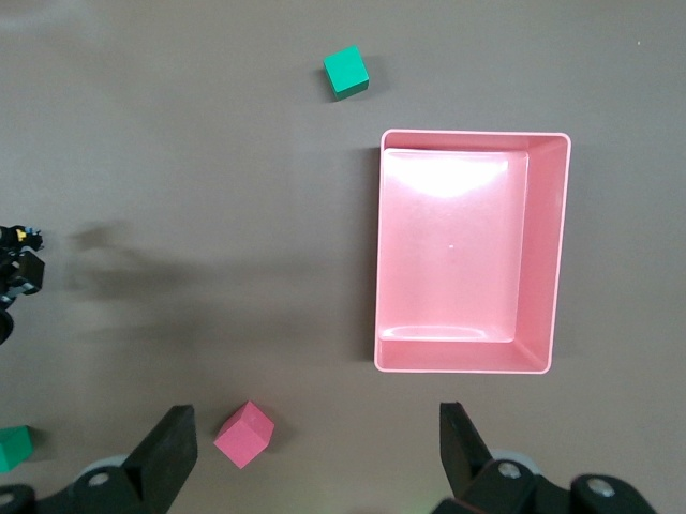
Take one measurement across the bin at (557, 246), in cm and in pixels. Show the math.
Actual span ~ 25.5 cm
Edges: (378, 250), (560, 255)
Apparent span = sqrt((560 - 378)**2 + (255 - 250)**2) = 182 px
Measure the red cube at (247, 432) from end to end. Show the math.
Actual span ~ 8.1 cm
Edges: (226, 454), (265, 415)
Apparent span = sqrt((265 - 226)**2 + (454 - 415)**2) = 55 px
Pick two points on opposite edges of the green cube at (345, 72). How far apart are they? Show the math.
Actual span ~ 5.3 cm
Edges: (328, 80), (364, 65)
Apparent span = sqrt((364 - 328)**2 + (80 - 65)**2) = 39 px
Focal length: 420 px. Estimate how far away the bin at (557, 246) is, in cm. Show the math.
Distance = focal length * actual span / apparent span = 420 * 25.5 / 182 = 58.8 cm
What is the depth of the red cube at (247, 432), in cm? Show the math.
Distance = focal length * actual span / apparent span = 420 * 8.1 / 55 = 61.9 cm
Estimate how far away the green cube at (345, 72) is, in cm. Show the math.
Distance = focal length * actual span / apparent span = 420 * 5.3 / 39 = 57.1 cm
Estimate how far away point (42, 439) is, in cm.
70.2
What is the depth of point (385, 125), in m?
0.619
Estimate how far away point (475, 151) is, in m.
0.619
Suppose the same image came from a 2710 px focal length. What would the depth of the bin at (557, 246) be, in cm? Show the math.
Distance = focal length * actual span / apparent span = 2710 * 25.5 / 182 = 379.7 cm
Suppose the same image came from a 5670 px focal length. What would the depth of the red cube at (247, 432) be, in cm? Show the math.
Distance = focal length * actual span / apparent span = 5670 * 8.1 / 55 = 835.0 cm
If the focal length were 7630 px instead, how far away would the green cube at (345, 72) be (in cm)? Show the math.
Distance = focal length * actual span / apparent span = 7630 * 5.3 / 39 = 1036.9 cm
